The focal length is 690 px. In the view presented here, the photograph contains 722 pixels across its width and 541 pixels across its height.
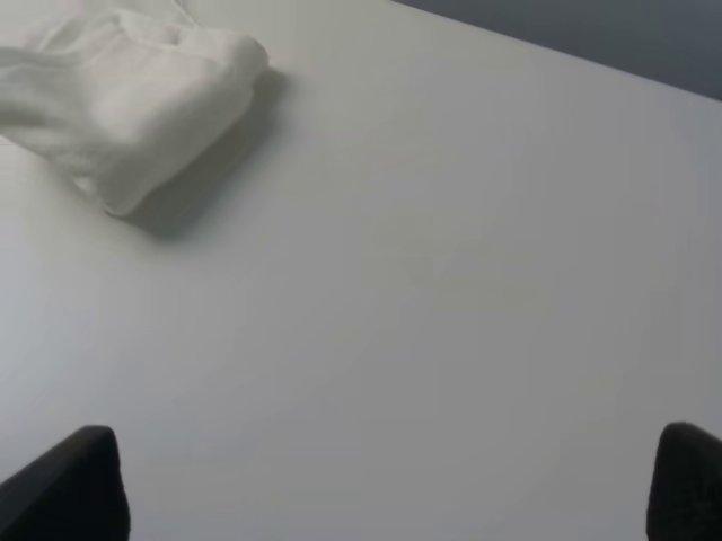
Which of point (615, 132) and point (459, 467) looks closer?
point (459, 467)

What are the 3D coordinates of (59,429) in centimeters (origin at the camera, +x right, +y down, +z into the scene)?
(-18.8, 9.8, 43.0)

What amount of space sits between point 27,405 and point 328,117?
30.5cm

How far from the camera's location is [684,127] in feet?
1.903

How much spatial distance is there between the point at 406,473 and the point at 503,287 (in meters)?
0.151

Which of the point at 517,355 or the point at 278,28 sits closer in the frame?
the point at 517,355

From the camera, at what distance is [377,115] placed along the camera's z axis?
56.5 centimetres

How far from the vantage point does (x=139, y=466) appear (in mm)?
422

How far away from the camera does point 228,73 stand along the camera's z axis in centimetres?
53.7

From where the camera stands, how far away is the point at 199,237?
499 mm

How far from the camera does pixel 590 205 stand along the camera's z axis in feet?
1.747

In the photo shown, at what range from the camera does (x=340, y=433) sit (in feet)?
1.428

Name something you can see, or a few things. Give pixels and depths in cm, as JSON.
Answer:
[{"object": "towel", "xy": [125, 102], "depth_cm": 50.3}]

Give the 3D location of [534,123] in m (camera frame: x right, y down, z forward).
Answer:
(0.142, -0.124, 0.572)

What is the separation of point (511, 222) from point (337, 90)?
7.25 inches

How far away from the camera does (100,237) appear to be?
1.622 ft

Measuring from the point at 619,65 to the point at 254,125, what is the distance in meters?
0.381
